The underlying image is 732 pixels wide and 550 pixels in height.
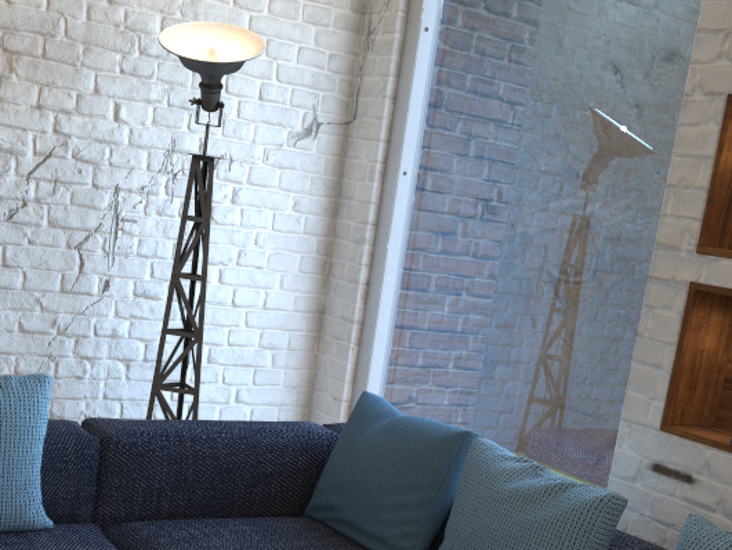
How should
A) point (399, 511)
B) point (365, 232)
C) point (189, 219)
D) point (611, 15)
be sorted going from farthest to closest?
point (365, 232) → point (189, 219) → point (611, 15) → point (399, 511)

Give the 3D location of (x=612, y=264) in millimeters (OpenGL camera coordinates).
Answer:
(719, 25, -3567)

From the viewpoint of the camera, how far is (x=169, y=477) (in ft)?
10.8

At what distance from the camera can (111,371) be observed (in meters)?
4.26

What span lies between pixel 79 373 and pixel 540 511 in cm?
202

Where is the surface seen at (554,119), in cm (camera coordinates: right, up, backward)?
(58, 47, -385)

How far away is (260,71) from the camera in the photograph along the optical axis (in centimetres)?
444

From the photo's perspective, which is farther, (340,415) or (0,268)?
(340,415)

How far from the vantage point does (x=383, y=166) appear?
14.7ft

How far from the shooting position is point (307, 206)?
15.1 feet

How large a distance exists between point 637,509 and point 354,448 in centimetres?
82

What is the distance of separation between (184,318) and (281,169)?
77 centimetres

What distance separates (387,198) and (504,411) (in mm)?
982

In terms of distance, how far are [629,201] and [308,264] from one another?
1.48 metres

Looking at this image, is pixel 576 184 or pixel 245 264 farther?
pixel 245 264

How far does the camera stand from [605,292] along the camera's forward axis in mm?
3577

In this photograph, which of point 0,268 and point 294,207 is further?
point 294,207

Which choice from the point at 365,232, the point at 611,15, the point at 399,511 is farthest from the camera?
the point at 365,232

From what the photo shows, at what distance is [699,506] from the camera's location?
285 cm

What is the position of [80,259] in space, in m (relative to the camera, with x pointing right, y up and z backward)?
(-0.97, 0.05, -4.16)

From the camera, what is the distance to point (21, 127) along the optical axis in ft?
13.1

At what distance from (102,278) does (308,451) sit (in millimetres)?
1116

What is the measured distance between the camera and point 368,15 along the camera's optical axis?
4609 millimetres
